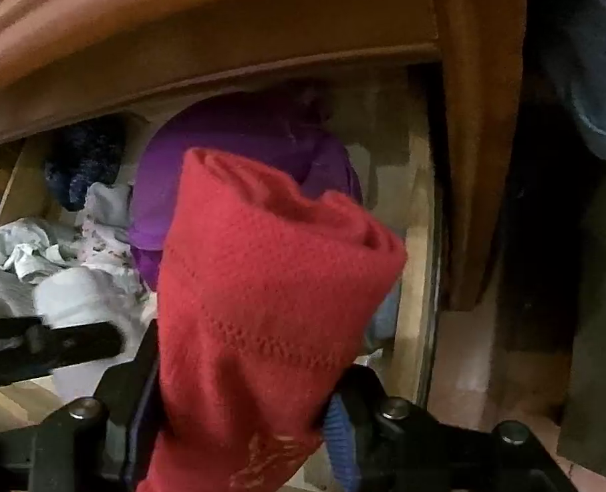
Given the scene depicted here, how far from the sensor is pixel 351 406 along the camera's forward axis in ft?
0.277

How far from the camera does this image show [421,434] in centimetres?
7.4

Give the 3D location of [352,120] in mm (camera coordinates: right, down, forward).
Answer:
(38, -90, 289)

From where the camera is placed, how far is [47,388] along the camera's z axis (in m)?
0.304

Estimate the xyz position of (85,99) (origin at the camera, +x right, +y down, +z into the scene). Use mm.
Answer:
(-102, -70, 167)

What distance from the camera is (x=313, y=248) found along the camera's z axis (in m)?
0.076

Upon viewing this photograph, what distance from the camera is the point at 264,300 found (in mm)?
78

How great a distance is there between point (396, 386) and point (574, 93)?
13.9 centimetres

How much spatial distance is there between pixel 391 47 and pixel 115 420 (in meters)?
0.135

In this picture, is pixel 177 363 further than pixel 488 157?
No

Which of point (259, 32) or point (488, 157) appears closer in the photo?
point (259, 32)

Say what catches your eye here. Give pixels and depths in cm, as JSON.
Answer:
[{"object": "red roll", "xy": [266, 327], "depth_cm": 8.0}]

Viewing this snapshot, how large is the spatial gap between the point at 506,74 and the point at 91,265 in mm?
299

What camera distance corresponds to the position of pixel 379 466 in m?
0.070

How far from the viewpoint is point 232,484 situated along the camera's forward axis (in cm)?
10.0

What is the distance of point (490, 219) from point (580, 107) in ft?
0.345

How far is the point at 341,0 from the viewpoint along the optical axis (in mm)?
107

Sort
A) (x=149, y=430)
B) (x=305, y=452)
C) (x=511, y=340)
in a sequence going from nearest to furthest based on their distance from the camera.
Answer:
(x=149, y=430) < (x=305, y=452) < (x=511, y=340)
